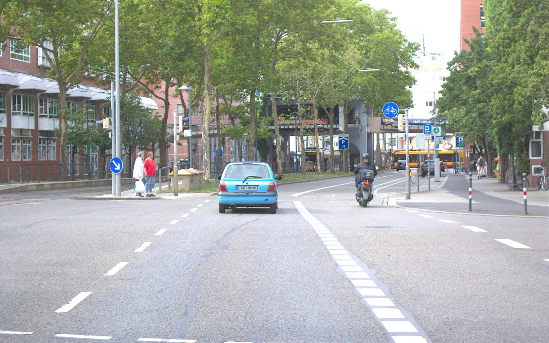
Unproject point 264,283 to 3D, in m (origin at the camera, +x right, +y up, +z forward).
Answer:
(-0.10, -1.32, 11.31)

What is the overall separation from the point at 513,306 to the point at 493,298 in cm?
50

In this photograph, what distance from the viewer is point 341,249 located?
50.3 feet

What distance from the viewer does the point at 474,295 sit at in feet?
34.6

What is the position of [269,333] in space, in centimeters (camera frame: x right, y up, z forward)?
(-3, -140, 833)

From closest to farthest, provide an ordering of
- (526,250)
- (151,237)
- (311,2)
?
(526,250) < (151,237) < (311,2)

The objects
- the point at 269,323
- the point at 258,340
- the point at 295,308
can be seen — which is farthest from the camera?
the point at 295,308

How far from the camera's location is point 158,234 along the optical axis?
1798cm

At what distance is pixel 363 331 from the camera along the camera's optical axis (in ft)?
27.4

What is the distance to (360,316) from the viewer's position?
9160 millimetres

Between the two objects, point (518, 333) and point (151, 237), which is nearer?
point (518, 333)

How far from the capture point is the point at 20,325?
856 cm

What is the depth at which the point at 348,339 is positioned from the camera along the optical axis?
8.03m

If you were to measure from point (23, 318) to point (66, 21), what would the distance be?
4641cm

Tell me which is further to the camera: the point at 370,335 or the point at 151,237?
the point at 151,237

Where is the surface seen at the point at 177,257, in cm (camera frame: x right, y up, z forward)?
(-137, -129, 1420)

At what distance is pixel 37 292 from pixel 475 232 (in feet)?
32.6

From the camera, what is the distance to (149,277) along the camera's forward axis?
11745 mm

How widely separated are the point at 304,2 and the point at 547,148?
15.0 m

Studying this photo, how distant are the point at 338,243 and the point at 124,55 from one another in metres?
51.0

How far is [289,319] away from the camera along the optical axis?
29.7 ft

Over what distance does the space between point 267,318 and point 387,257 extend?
543cm

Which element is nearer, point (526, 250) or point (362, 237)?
point (526, 250)
